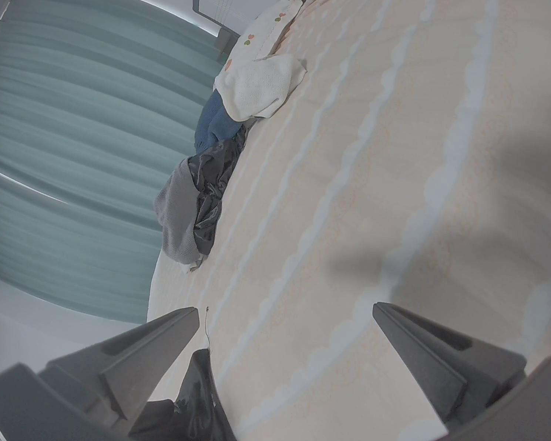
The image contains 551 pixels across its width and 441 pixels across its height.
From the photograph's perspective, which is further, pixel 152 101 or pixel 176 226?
pixel 152 101

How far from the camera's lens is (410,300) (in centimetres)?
8.7

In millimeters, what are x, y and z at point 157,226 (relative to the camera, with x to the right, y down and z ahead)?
(-1098, 65, 1618)

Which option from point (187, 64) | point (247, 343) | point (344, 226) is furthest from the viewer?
point (187, 64)

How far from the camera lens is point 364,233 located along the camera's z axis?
12.3 cm

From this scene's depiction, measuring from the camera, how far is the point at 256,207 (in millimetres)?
261

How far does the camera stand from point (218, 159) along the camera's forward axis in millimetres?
368

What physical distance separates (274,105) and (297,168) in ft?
0.527

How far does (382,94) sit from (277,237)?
172 millimetres

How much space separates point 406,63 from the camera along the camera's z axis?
0.377 ft

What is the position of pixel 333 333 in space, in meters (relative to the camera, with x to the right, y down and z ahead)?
(0.040, 0.078, 0.119)

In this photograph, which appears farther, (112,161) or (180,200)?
(112,161)

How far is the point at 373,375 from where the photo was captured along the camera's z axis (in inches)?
3.40

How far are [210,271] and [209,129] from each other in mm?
285

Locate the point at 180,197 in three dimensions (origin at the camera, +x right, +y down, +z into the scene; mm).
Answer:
(-190, -45, 361)

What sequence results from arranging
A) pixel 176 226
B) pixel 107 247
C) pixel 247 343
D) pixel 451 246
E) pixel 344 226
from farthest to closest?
pixel 107 247 → pixel 176 226 → pixel 247 343 → pixel 344 226 → pixel 451 246

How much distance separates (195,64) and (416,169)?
1.653 metres

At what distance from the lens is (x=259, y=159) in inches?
11.92

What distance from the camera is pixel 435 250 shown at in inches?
3.26

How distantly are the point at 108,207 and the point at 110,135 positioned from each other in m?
0.610

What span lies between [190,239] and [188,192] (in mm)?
97

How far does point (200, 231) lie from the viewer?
36.0 cm

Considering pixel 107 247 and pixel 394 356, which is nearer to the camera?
pixel 394 356
